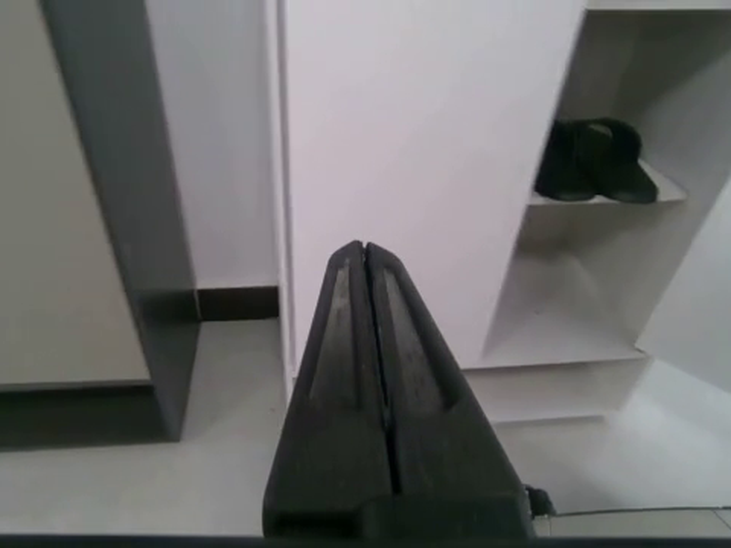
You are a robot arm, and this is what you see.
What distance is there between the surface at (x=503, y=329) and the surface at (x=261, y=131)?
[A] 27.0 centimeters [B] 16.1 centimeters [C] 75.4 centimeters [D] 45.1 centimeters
[D]
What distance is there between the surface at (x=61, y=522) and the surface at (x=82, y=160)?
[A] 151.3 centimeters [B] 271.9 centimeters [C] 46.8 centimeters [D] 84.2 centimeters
[C]
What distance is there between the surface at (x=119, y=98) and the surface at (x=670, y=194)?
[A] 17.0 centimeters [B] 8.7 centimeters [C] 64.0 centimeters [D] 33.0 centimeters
[C]
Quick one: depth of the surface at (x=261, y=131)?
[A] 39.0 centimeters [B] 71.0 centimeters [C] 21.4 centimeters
[B]
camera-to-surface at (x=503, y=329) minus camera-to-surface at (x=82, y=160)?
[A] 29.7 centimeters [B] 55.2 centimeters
[A]
